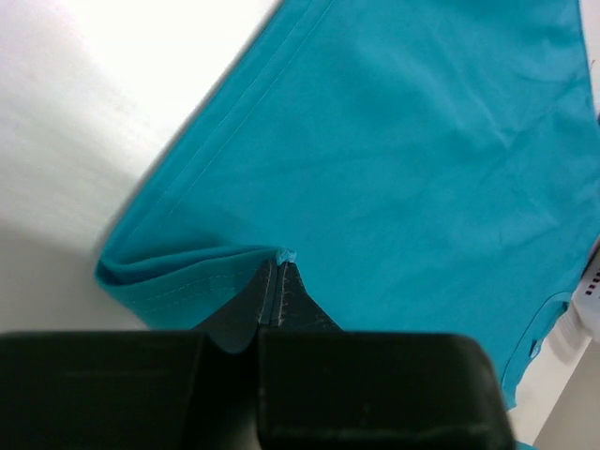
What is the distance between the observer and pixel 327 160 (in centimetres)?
20.4

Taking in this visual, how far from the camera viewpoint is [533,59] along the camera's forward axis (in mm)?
285

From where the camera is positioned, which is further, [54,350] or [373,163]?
[373,163]

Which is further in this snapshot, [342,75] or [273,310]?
[342,75]

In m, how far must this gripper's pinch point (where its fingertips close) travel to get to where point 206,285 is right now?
0.043

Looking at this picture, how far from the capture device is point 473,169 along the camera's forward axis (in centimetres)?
28.8

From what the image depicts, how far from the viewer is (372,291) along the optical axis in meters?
0.264

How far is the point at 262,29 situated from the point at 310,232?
107 millimetres

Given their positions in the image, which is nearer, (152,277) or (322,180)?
(152,277)

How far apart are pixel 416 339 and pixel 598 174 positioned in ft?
1.749

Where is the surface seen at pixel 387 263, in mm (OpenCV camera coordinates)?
(68, 25, 264)

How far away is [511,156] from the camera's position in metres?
0.312

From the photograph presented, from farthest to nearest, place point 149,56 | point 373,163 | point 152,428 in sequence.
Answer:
point 373,163, point 149,56, point 152,428

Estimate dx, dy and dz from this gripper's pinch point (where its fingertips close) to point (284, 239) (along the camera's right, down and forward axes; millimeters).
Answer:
(1, -11, 55)

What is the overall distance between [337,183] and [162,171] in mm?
100

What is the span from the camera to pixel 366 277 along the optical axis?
255 mm

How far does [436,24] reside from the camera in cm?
21.8

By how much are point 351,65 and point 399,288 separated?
16.8cm

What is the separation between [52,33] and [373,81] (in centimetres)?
15.1

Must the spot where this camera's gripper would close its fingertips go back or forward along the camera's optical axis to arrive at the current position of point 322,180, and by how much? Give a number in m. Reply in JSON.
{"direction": "forward", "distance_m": 0.057}

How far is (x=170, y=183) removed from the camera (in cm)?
16.0

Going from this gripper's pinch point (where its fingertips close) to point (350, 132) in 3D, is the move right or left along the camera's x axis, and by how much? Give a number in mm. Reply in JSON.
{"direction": "right", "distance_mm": 38}

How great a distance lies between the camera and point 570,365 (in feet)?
2.242

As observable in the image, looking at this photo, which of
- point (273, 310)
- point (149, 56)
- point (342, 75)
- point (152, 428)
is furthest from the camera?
point (342, 75)

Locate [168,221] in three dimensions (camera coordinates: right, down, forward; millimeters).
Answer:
(-56, -3, 165)

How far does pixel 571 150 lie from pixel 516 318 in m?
0.200

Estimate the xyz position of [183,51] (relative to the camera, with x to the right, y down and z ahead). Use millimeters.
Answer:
(-44, -71, 146)
